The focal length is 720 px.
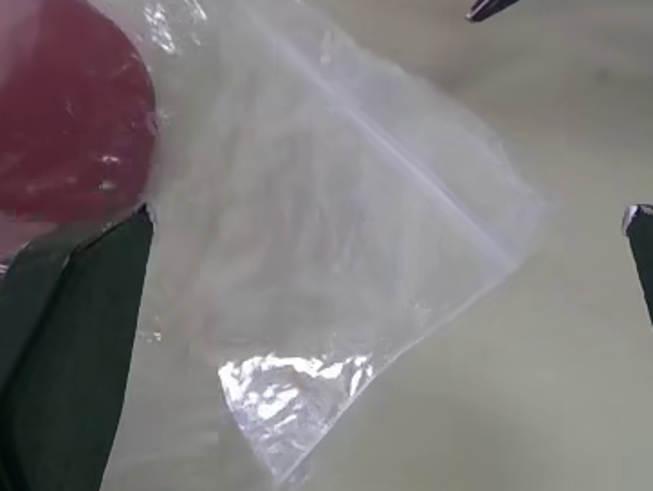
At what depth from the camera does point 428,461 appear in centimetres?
13.5

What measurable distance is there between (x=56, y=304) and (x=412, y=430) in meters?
0.085

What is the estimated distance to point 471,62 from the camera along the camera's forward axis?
0.196 metres

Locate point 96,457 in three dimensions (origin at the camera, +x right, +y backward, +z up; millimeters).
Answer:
(-25, -80, -23)

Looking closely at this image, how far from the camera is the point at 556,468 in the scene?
0.136 meters

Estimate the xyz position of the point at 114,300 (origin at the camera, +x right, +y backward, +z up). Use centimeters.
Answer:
(-2.6, -8.6, -0.7)

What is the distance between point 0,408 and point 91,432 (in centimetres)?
1.9

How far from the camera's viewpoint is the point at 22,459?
2.49 inches

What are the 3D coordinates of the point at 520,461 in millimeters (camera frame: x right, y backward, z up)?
(36, -136, -41)

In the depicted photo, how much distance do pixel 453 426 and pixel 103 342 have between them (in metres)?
0.078

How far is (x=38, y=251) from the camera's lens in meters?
0.078

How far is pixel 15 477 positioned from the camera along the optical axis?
6.3 centimetres

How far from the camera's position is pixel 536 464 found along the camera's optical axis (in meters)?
0.136

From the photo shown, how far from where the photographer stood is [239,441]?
0.134 m

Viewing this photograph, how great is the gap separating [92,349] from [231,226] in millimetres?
88

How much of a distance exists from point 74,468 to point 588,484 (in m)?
0.098

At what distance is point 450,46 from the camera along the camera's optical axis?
0.200m

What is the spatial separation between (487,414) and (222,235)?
70mm
